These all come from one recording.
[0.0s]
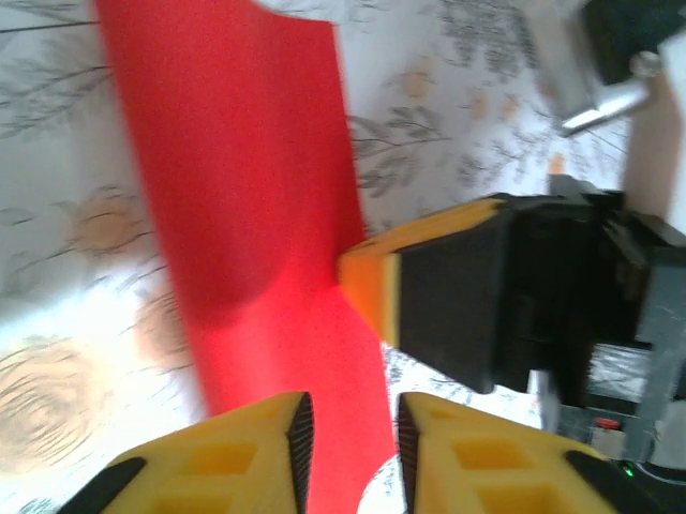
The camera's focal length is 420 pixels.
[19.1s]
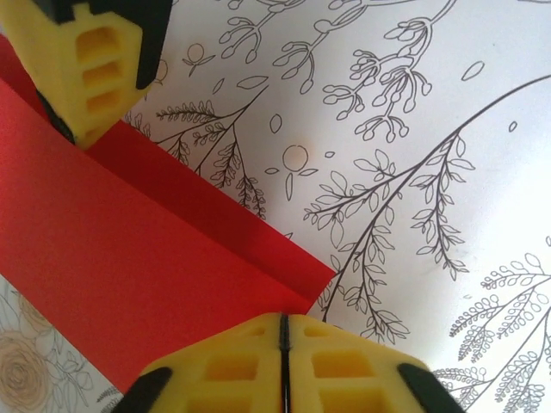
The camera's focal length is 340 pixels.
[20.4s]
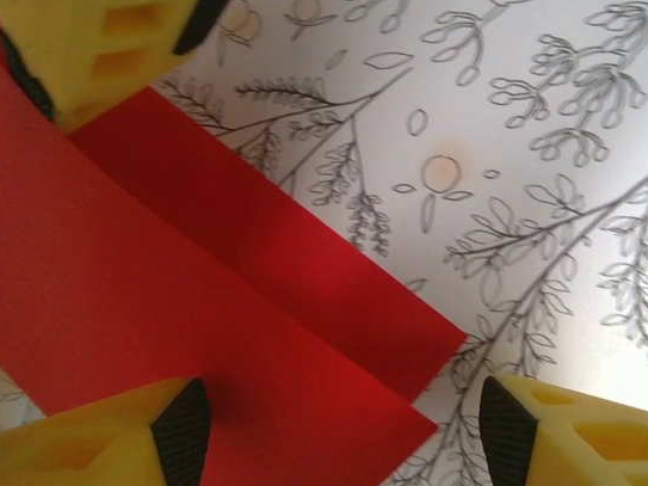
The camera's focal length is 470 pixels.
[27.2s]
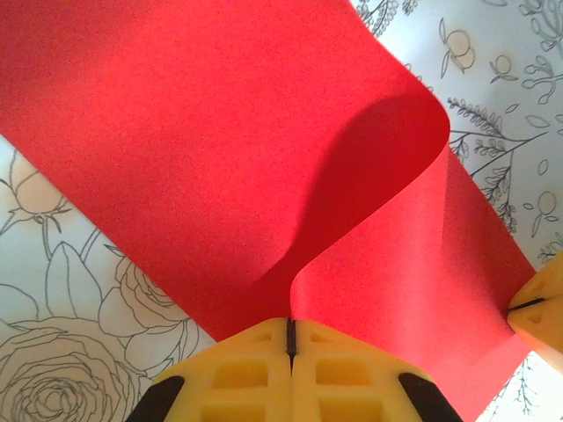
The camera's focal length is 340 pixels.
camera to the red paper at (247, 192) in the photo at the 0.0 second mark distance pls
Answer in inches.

5.4

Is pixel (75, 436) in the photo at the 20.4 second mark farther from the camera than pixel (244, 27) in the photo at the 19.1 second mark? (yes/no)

No

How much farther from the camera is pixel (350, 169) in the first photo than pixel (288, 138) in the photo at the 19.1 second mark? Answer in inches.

2.1

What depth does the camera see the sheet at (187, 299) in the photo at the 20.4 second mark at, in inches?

4.3

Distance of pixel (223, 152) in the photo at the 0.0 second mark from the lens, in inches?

5.1

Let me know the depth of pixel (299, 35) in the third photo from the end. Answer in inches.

4.4

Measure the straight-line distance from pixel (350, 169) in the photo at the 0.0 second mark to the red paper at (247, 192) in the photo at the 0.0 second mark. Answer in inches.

1.9

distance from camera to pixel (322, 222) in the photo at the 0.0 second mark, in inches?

6.4

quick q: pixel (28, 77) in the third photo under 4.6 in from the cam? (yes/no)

Yes

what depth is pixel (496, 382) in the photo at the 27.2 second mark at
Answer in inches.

5.0

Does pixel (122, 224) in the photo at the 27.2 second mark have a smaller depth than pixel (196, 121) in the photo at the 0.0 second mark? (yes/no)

Yes

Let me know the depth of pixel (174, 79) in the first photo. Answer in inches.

4.7

